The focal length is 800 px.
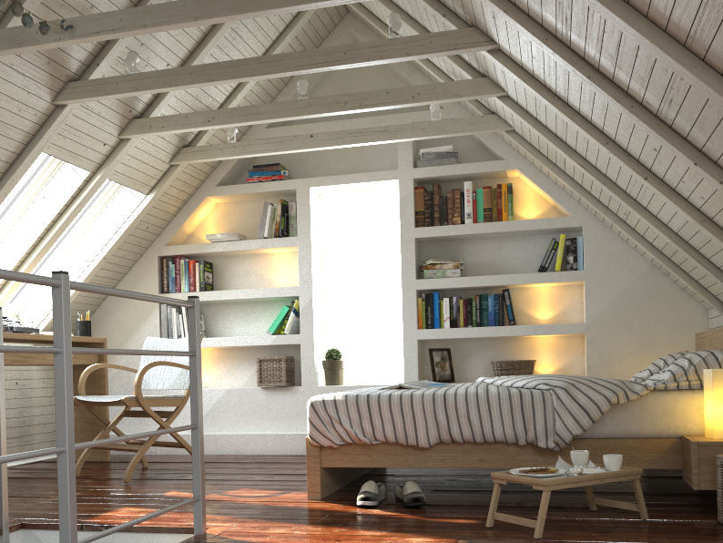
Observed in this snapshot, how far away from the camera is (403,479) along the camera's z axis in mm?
3895

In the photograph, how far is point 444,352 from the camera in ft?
16.9

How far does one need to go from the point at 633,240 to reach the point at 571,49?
190 centimetres

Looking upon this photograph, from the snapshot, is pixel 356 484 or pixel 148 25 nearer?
pixel 148 25

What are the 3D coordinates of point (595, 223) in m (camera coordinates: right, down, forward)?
(1.42, -0.28, 4.98)

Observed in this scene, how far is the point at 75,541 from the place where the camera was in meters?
1.95

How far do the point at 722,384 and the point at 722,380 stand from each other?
0.01 meters

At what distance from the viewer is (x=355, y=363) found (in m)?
5.60

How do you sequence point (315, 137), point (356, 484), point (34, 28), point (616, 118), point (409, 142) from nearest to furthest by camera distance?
point (616, 118), point (34, 28), point (356, 484), point (315, 137), point (409, 142)

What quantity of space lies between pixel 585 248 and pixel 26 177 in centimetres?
331

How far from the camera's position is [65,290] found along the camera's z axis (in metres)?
2.01

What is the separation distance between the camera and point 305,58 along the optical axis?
3.66 metres

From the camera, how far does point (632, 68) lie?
256 centimetres

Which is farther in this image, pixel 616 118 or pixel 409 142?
pixel 409 142

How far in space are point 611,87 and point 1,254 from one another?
350cm

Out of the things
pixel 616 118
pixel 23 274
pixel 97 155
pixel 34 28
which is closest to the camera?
pixel 23 274

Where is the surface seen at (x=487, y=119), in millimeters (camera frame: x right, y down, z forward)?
(705, -839, 4662)

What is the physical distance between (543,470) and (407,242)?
272 cm

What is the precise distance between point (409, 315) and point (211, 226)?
1.63 metres

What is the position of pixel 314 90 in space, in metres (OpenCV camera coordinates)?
(-0.33, -1.23, 5.72)

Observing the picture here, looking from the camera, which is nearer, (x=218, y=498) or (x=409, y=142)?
(x=218, y=498)

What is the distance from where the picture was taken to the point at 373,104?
420 cm

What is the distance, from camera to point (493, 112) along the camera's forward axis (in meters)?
4.70
